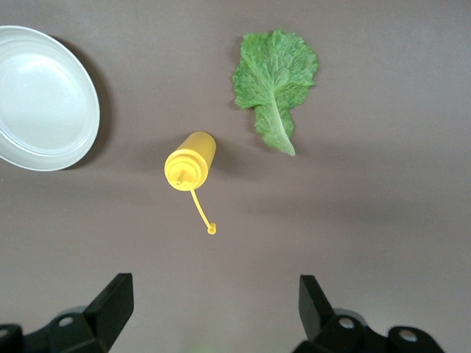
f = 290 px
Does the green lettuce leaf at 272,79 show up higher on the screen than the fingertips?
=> yep
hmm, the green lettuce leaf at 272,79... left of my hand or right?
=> right
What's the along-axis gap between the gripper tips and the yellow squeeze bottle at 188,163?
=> about 5.6 in
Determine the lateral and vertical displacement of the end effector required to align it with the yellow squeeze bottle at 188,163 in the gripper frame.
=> left by 1.5 in, up by 2.3 in
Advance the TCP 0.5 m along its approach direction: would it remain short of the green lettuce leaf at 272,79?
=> nope
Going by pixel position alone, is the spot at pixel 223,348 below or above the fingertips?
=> below
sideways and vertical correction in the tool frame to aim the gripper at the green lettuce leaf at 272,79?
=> right by 2.4 in, up by 6.6 in
